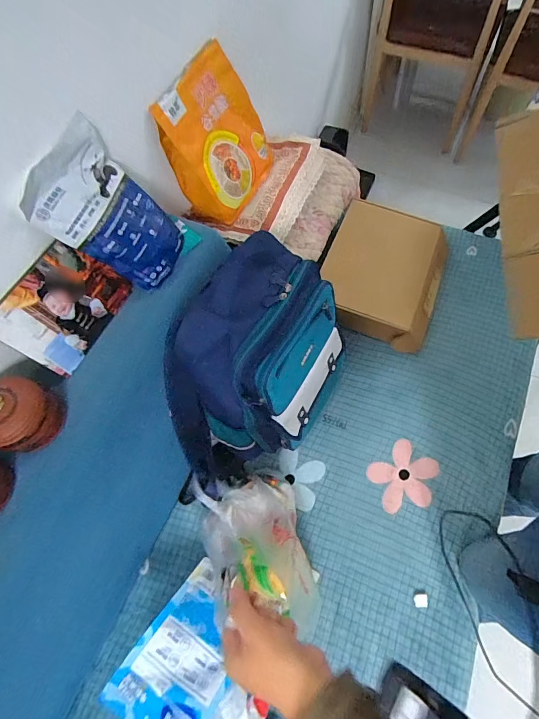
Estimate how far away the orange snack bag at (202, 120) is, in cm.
82.1
